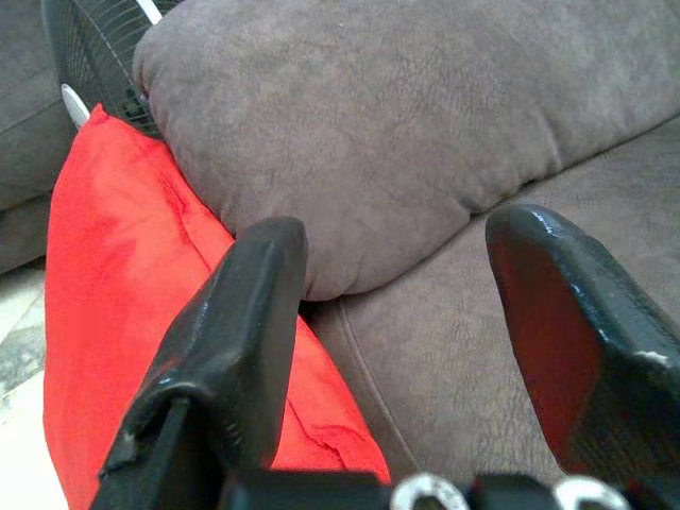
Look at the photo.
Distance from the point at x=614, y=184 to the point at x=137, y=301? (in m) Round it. Around 0.36 m
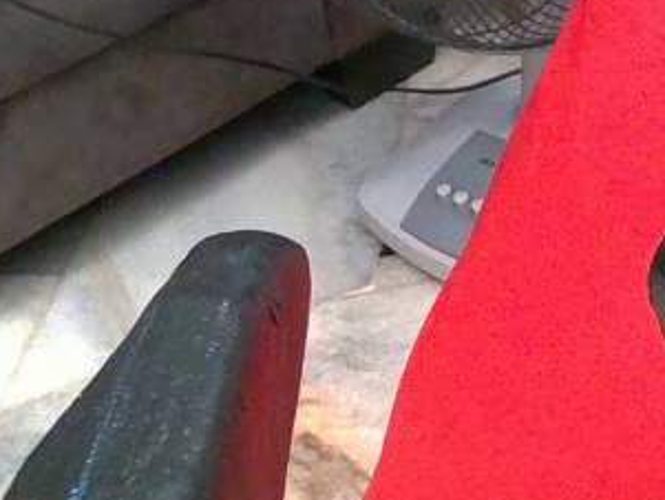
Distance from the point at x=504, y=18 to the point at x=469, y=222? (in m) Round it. Around 0.23 m
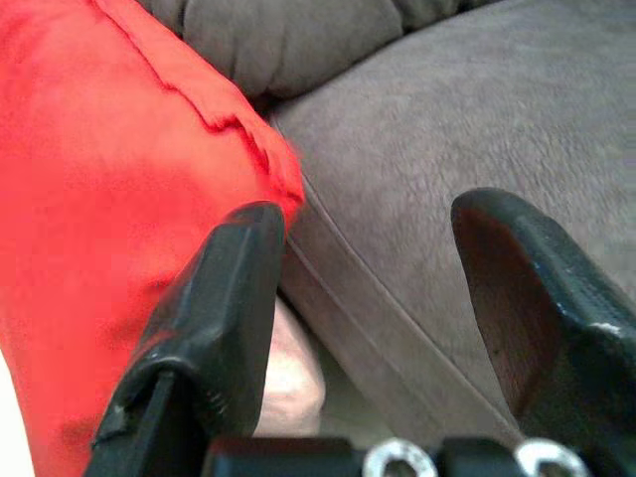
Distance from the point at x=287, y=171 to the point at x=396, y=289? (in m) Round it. Around 0.09 m
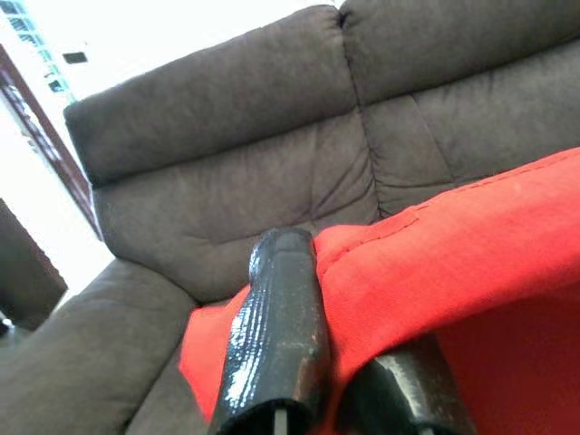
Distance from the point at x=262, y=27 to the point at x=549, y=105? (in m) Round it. Around 0.54 m
